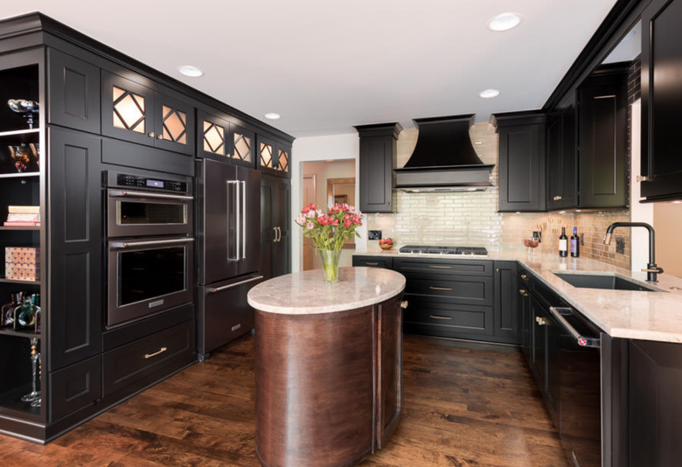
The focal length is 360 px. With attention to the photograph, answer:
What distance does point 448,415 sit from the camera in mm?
2424

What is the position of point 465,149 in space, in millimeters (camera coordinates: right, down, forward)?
(1452, -983, 4137)

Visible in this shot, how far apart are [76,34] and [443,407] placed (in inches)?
139

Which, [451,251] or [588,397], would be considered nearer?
[588,397]

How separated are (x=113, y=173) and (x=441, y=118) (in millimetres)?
3390

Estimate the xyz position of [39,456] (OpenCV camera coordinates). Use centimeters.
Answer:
(-173, 128, 204)

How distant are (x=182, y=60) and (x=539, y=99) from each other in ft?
11.0

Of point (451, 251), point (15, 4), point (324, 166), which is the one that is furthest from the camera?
point (324, 166)

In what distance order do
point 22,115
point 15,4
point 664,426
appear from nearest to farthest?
point 664,426 < point 15,4 < point 22,115

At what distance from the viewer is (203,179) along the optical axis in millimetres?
3400

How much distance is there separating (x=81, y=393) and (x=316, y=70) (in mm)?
2905

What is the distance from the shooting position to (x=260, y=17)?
2166 mm

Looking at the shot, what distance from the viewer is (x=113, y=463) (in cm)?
196

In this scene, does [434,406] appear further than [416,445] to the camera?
Yes

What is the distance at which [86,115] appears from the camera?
2.39 meters

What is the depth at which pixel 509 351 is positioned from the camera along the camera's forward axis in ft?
12.0

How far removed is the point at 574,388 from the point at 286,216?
13.4 feet

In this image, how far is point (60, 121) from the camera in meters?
2.21

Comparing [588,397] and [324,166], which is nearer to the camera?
[588,397]

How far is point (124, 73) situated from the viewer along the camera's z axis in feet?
8.80

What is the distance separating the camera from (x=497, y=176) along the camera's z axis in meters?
4.36

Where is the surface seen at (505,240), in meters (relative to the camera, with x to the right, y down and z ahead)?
(2.05, 0.08, 4.43)

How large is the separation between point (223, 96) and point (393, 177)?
7.33ft
